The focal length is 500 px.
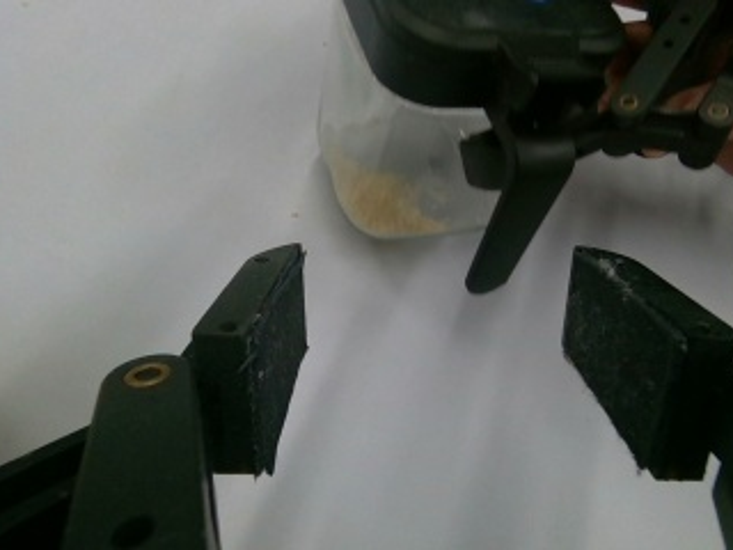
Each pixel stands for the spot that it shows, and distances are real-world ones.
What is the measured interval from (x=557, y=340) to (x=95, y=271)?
18.5 cm

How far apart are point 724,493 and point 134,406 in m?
0.08

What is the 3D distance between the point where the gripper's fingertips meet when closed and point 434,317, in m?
0.10

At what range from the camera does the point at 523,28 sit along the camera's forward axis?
127 millimetres

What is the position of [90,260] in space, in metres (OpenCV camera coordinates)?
(-0.096, -0.005, 0.177)

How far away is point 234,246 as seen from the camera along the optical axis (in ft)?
0.64

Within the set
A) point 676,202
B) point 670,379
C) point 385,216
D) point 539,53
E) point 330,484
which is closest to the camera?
point 670,379

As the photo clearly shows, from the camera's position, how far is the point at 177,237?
0.19 meters

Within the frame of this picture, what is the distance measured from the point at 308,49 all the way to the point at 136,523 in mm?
252

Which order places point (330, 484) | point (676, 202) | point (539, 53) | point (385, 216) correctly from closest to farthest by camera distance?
point (539, 53)
point (330, 484)
point (385, 216)
point (676, 202)

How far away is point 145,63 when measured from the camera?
22.5cm

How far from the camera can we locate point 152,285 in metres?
0.18

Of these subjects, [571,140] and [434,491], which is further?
[434,491]

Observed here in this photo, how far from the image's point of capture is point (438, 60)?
5.01 inches

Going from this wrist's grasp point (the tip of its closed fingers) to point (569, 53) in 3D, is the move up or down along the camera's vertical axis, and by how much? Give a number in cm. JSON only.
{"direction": "up", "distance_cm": 6.0}

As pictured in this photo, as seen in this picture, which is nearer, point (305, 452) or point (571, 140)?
point (571, 140)

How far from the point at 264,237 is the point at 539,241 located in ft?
0.43

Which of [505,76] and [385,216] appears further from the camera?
[385,216]

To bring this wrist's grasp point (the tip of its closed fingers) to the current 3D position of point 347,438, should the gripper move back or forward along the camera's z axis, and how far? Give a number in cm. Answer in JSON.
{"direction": "forward", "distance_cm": 6.1}

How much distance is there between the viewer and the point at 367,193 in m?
0.20

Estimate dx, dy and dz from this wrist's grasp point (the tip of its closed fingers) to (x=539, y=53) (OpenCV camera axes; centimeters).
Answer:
(3.0, -5.9, 1.4)

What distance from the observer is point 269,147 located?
0.22 meters

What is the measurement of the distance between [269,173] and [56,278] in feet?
0.29

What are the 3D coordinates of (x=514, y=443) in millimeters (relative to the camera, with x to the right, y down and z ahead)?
(57, 64, 188)

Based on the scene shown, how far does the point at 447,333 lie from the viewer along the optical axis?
0.20m

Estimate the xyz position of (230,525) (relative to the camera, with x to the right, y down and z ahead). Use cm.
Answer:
(-4.1, 7.6, 15.1)

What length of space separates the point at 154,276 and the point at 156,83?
0.10m
